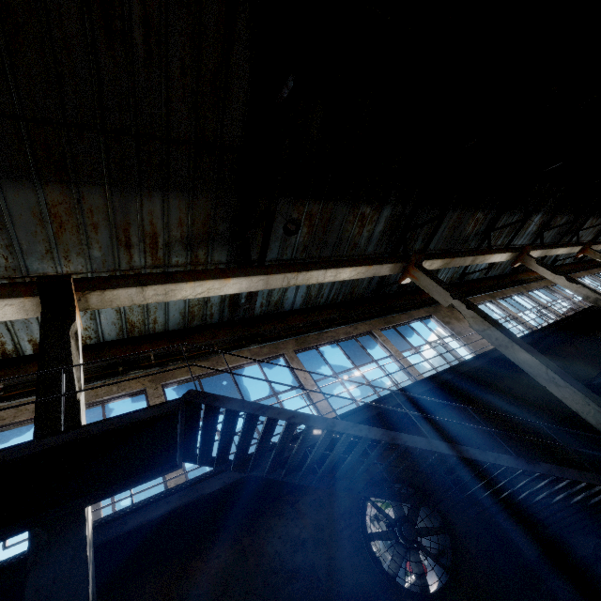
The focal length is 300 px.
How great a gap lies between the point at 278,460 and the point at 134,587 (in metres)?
3.94

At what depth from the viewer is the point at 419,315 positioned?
45.6 feet

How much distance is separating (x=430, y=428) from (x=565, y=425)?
17.1 feet

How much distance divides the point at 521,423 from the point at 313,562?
846 centimetres

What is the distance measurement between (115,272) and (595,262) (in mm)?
42558

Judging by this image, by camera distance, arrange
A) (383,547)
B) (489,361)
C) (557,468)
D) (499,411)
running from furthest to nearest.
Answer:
1. (499,411)
2. (489,361)
3. (383,547)
4. (557,468)

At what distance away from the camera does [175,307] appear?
8.98 meters

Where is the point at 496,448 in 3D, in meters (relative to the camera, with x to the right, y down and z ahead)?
(5.89, 4.45, 9.05)

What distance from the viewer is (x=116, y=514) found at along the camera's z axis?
3.65 metres

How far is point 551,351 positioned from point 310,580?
1507 cm

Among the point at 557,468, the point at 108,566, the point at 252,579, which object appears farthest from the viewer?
the point at 252,579

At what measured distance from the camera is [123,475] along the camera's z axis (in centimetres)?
322

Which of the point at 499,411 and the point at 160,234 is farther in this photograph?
the point at 499,411

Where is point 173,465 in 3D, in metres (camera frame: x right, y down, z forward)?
(-1.50, 1.94, 3.54)

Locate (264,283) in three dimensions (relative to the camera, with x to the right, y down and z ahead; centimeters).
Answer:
(-93, -45, 777)

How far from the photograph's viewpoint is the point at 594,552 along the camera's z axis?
5.23 metres

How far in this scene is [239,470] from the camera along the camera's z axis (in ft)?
12.3

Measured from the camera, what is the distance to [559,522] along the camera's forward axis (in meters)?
3.99

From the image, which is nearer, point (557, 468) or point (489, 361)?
point (557, 468)

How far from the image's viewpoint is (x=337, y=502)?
6.73m

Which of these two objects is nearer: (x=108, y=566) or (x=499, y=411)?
(x=108, y=566)

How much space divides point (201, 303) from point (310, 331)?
392 cm

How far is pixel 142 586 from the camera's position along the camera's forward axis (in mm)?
4965
